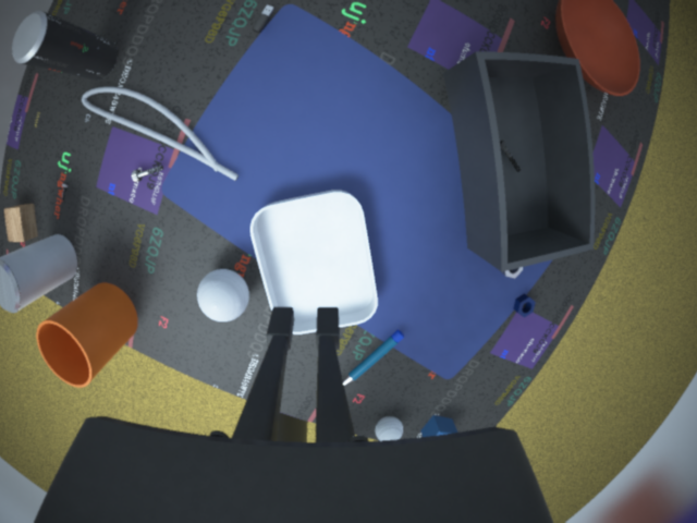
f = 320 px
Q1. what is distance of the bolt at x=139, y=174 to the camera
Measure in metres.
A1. 0.299 m

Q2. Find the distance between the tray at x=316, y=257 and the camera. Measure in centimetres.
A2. 35.1 cm

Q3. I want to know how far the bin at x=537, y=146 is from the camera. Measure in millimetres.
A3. 328 mm

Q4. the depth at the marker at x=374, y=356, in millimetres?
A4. 386 mm

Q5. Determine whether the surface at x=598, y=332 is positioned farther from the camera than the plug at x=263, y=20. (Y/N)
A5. Y

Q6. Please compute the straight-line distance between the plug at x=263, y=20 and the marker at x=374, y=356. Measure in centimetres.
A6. 40.2 cm

